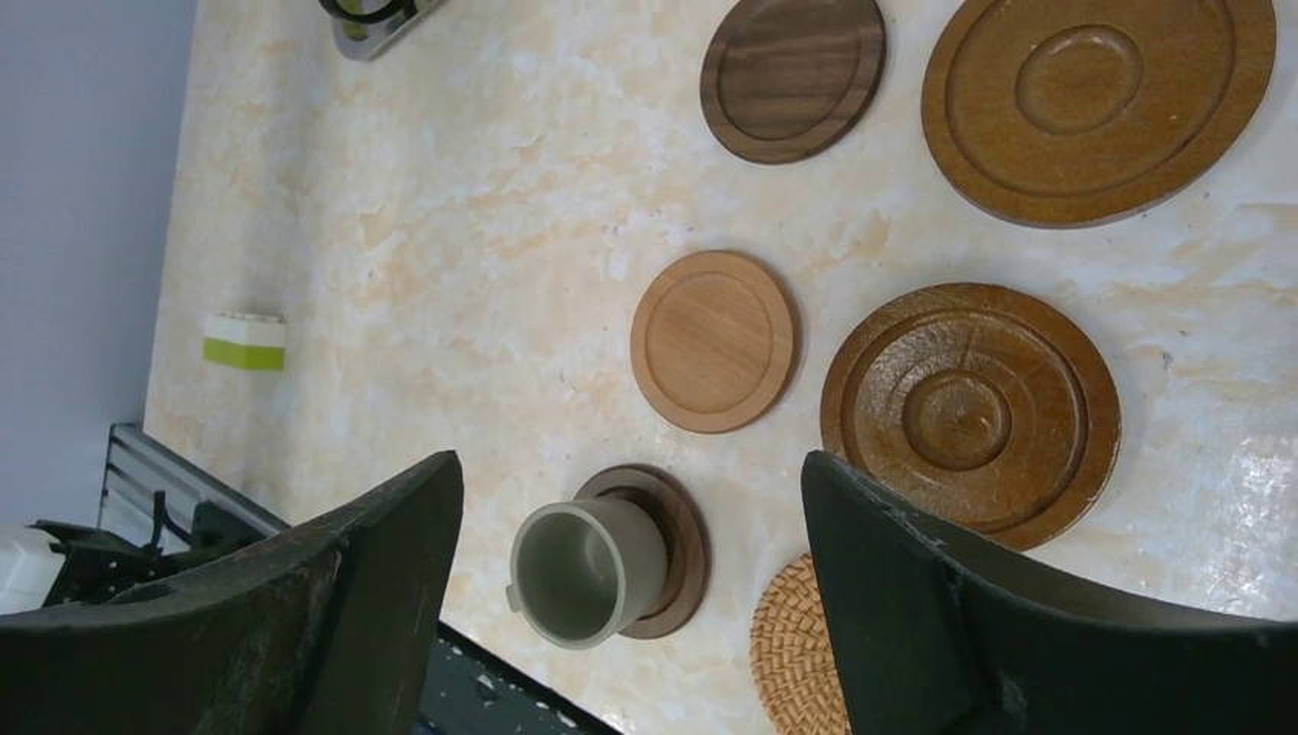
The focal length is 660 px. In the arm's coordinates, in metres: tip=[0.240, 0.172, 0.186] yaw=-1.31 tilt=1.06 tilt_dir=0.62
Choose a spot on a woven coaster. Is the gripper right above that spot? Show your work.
Woven coaster: at (795, 674)
Spot straight below the gripper: (843, 448)
Offset right in the picture ≈ -0.023 m
Offset up in the picture ≈ -0.102 m
Picture right, in the arm's axes = (cos(yaw), sin(yaw)) = (cos(-1.31), sin(-1.31)) = (0.258, -0.966)
Picture up, in the arm's axes = (-sin(yaw), cos(yaw)) = (0.966, 0.258)
Move = offset right · picture right + offset up · picture up = -0.023 · (0.258, -0.966) + (-0.102) · (0.966, 0.258) = (-0.104, -0.004) m
Target = tip + move = (0.240, 0.172) + (-0.104, -0.004) = (0.136, 0.168) m
Length of the move = √((-0.104)² + (-0.004)²) = 0.104 m
Lined up (within 0.02 m)? 0.104 ≥ 0.02, so no
